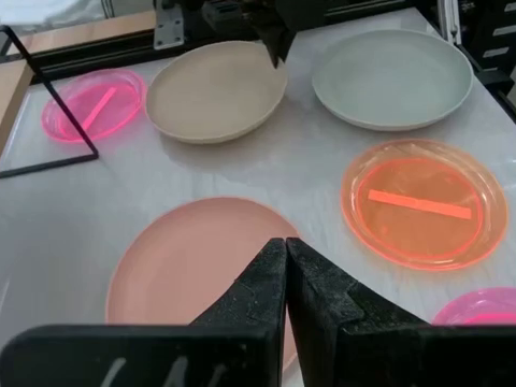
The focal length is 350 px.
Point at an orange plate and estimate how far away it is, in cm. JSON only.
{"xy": [425, 209], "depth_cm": 36.2}
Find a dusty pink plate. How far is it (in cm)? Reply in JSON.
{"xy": [194, 251], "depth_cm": 37.3}
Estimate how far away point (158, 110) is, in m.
0.507
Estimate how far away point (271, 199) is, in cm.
39.8
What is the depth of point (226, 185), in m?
0.419
